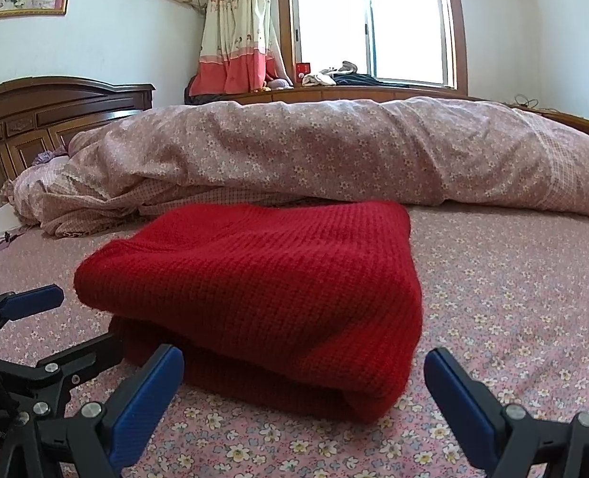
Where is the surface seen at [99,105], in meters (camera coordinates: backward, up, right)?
(-1.354, 0.849, -1.189)

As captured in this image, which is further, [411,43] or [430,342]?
[411,43]

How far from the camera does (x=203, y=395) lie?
0.531ft

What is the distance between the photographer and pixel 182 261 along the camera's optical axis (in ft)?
0.511

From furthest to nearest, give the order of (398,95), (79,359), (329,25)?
1. (329,25)
2. (398,95)
3. (79,359)

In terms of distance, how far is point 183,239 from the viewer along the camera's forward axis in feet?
0.714

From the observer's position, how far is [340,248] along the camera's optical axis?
163 millimetres

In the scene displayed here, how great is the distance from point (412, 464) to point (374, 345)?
7.0 centimetres

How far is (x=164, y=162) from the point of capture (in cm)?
42.9

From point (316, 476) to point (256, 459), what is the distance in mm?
34

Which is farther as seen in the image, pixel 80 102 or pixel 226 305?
pixel 80 102

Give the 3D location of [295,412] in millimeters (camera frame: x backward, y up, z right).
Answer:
(-147, -100, 0)

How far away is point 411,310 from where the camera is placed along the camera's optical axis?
0.141 m

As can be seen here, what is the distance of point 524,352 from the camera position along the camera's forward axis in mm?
157

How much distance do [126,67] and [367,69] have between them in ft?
6.411

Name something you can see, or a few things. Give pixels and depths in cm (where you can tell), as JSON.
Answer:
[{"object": "window", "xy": [377, 25]}, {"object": "dark wooden headboard", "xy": [29, 120]}, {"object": "curtain", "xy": [233, 25], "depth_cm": 203.8}]

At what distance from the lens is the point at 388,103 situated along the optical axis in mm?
428

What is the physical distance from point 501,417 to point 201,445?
148mm
